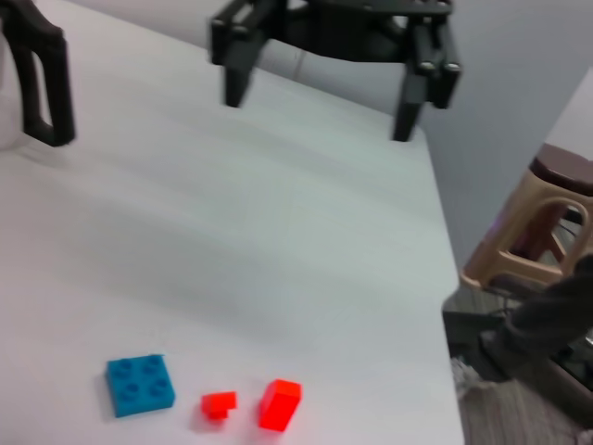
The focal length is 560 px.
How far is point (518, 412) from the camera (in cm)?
154.0
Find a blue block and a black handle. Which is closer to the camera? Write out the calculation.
Blue block: pixel (141, 388), depth ≈ 30.8 cm
Black handle: pixel (30, 34), depth ≈ 41.1 cm
Depths: 30.8 < 41.1
Closer: blue block
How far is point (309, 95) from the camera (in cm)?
81.4
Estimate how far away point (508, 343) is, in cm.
140.1
